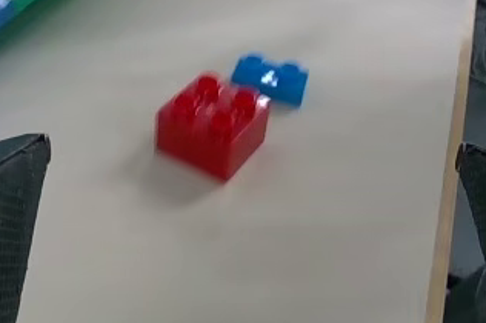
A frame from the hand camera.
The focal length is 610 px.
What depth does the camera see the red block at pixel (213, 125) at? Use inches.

The estimated depth of the red block at pixel (213, 125) from the camera is 8.4 inches.

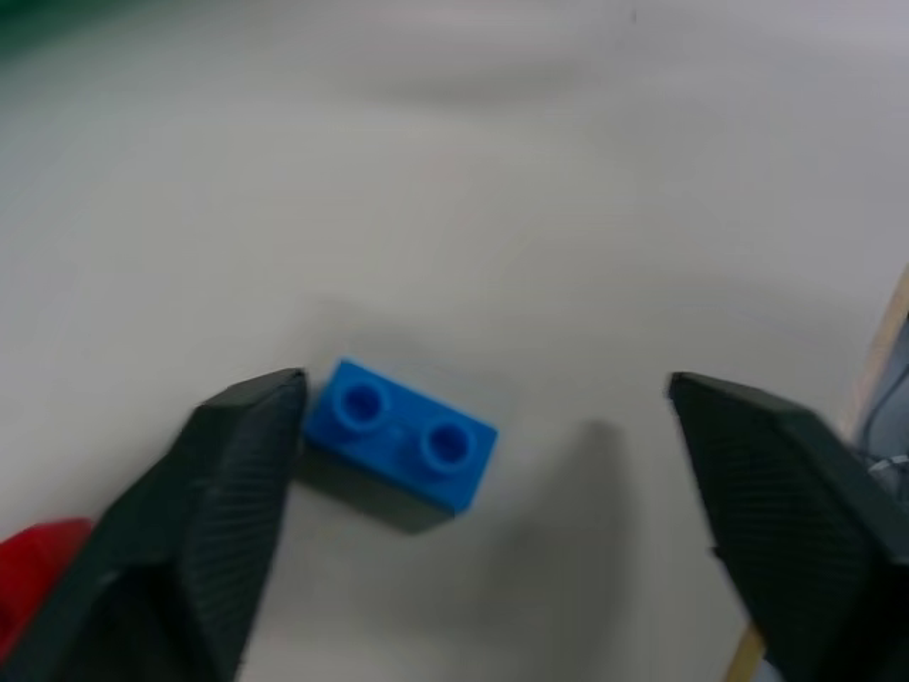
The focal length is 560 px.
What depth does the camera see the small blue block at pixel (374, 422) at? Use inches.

The estimated depth of the small blue block at pixel (374, 422) from the camera is 3.7 inches.

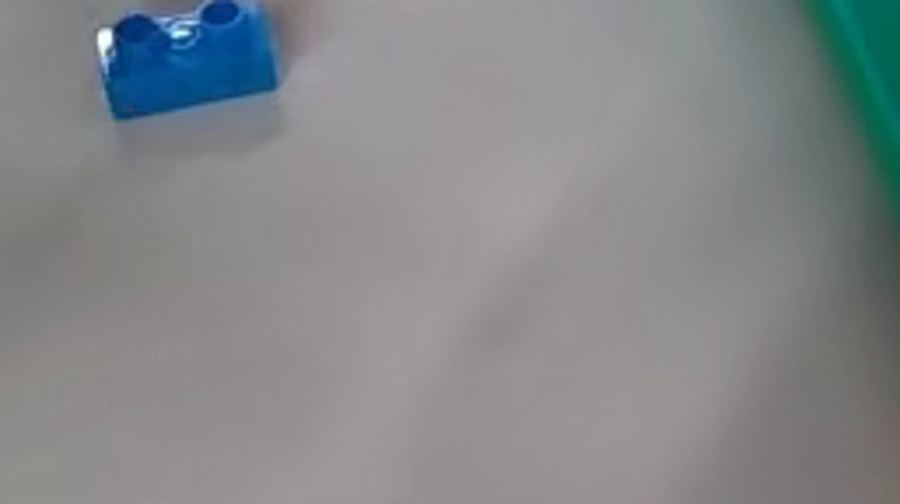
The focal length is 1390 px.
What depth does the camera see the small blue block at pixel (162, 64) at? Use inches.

The estimated depth of the small blue block at pixel (162, 64) from the camera is 9.9 inches.

